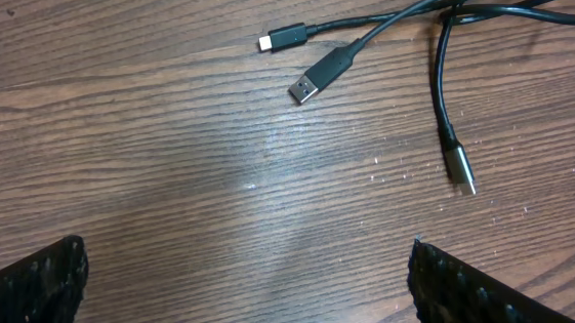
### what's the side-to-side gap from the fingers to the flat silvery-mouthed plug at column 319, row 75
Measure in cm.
Right by 3.9 cm

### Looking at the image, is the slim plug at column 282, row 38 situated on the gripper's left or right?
Right

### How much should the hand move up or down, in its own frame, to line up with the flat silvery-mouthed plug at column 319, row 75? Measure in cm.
Up by 2.0 cm

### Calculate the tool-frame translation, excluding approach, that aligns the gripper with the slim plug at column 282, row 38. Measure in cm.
Right by 1.8 cm, up by 3.9 cm

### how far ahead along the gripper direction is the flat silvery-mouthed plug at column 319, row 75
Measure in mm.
119 mm

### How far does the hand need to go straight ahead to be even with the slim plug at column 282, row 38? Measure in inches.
5.2 in

